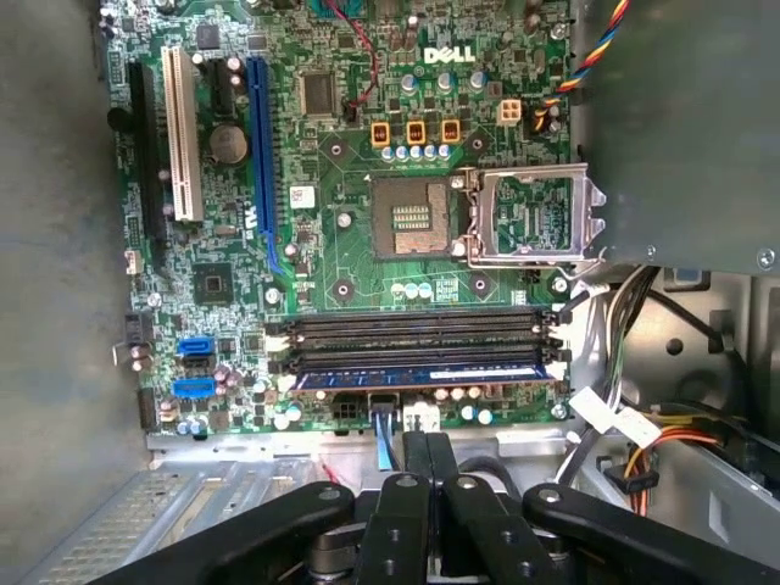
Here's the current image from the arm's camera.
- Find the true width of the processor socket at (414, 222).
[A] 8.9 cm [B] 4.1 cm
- B
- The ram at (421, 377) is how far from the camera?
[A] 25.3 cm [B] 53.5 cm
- A
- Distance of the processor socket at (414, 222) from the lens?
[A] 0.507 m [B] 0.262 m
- B
